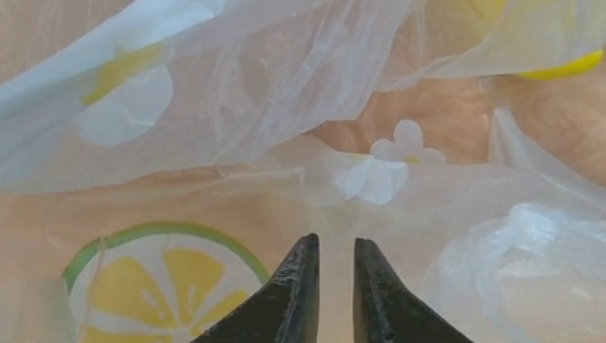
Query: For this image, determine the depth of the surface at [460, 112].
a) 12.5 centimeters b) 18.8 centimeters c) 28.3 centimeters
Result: c
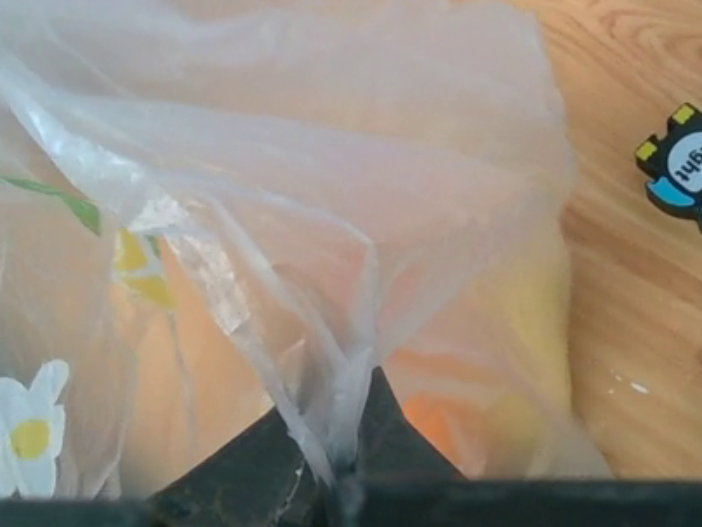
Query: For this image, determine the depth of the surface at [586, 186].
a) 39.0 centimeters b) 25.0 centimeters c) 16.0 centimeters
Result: a
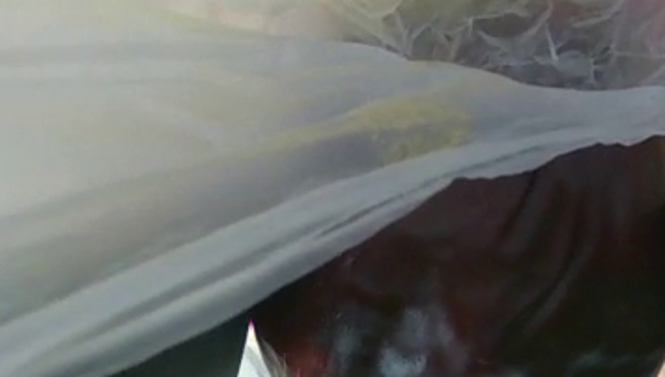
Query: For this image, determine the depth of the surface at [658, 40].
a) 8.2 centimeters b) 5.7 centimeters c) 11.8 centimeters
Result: c
